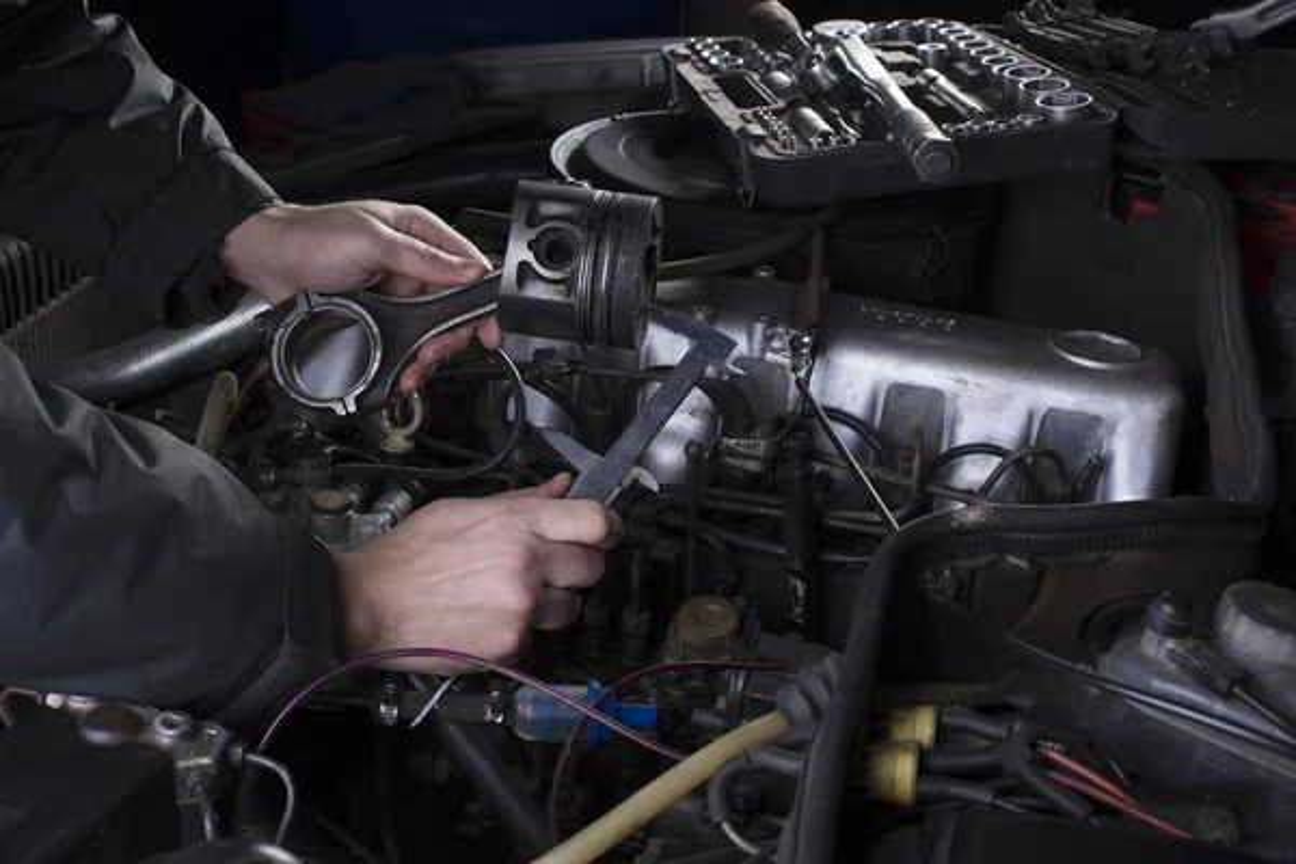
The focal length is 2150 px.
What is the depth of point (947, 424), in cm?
159.4
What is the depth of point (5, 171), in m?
1.633
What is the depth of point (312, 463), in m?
1.540
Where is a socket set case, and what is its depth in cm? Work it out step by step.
Position in the image: (852, 124)
Edge pixels: (675, 98), (1115, 115)
Apparent span = √((1115 − 675)² + (115 − 98)²) = 440 px
Actual span ≈ 35.0 cm
Distance from the camera = focal length × actual span / apparent span = 2150 × 35.0 / 440 = 171.0 cm
